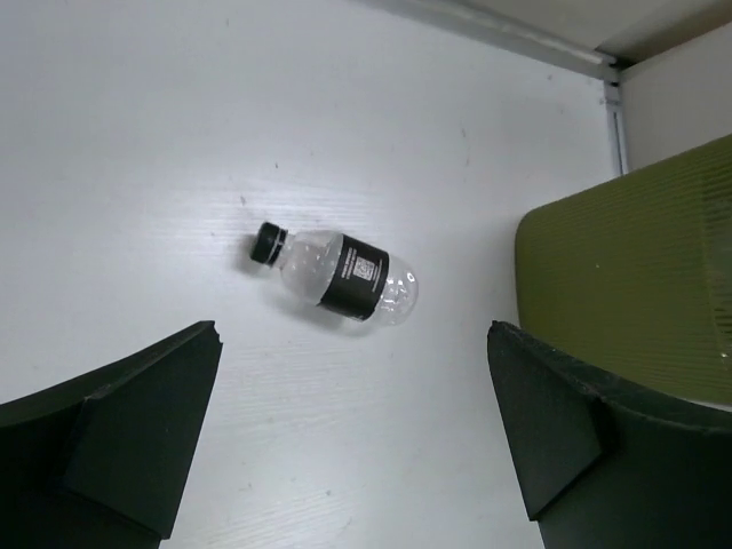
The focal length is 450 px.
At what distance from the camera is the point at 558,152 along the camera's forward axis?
559mm

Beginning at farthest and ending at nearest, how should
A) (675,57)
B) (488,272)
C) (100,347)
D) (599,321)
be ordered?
(675,57), (488,272), (599,321), (100,347)

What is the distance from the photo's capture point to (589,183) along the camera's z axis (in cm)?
58.1

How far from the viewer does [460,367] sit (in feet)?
1.481

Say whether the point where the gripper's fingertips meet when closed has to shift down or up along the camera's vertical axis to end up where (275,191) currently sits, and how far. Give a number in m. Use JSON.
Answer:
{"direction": "up", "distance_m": 0.092}

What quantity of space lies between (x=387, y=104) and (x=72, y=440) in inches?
16.73

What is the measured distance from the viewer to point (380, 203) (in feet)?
1.404

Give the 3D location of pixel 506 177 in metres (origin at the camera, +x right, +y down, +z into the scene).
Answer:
(0.156, -0.118, 0.510)

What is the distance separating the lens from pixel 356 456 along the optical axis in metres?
0.389

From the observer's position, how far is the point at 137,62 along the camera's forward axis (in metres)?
0.340

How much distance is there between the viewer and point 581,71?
0.602m

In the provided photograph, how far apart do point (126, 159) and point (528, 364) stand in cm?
32.9

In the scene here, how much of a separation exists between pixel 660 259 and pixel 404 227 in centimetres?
21.7

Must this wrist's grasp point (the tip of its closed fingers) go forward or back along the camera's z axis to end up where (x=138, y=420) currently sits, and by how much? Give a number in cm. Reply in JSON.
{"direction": "back", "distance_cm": 5.0}

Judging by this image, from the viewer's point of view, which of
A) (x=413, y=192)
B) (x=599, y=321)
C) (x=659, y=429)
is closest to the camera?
(x=659, y=429)

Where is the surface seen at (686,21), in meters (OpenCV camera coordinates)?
(0.425, -0.348, 0.595)

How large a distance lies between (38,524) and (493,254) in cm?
46.3

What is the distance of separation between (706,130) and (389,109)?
43.4 cm

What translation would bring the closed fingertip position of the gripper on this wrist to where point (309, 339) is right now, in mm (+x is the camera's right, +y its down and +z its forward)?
(-45, 33, 232)

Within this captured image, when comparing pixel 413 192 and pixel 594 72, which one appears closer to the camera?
pixel 413 192

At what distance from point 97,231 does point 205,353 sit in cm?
23.5

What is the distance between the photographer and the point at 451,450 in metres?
0.436

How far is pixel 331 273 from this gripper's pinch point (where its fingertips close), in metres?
0.190

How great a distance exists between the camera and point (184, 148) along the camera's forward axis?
350mm

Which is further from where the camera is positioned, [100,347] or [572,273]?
[572,273]

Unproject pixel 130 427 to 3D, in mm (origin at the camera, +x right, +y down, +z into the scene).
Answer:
(-52, 32, 96)

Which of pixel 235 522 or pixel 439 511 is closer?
pixel 235 522
